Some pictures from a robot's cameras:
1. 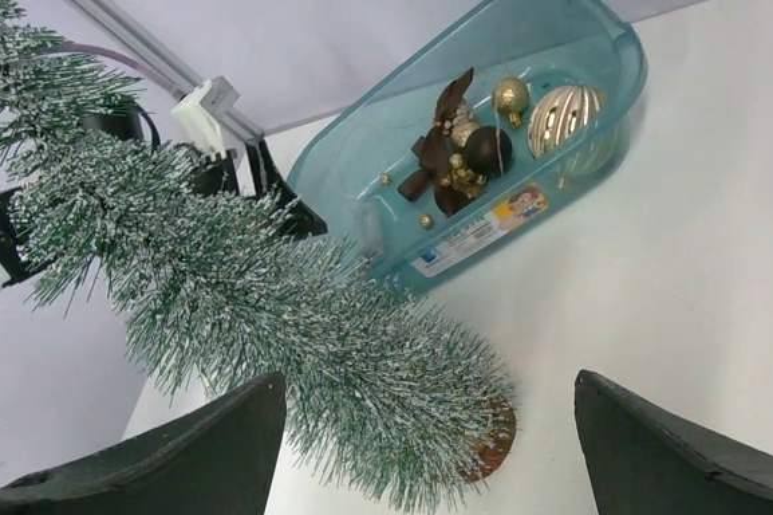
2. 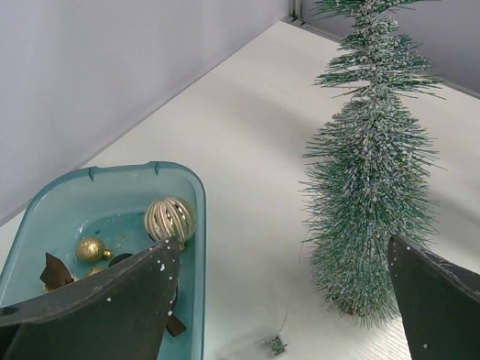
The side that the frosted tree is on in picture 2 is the right.
